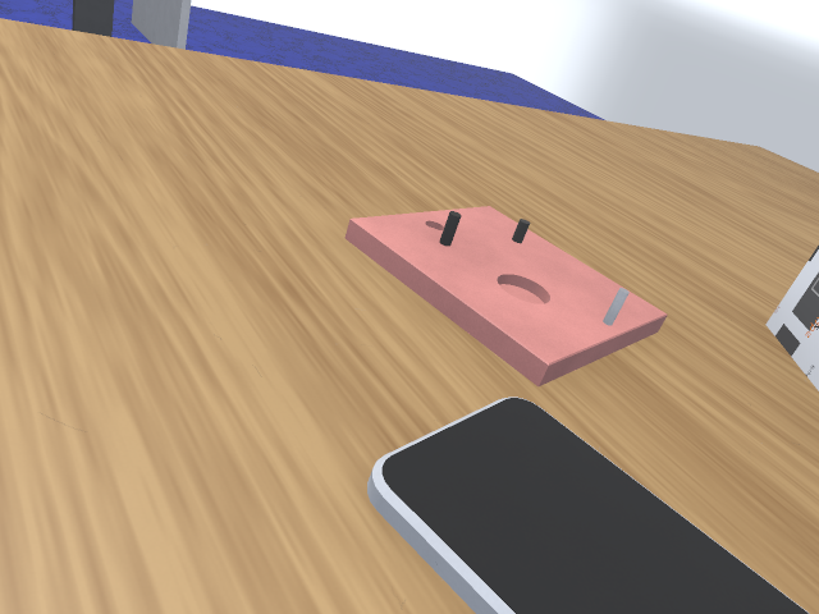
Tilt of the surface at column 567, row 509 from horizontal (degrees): 0
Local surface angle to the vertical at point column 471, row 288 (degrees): 90
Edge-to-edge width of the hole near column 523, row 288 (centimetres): 2.3
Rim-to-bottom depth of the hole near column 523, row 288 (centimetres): 0.5
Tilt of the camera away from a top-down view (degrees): 62
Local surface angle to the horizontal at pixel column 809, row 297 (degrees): 90
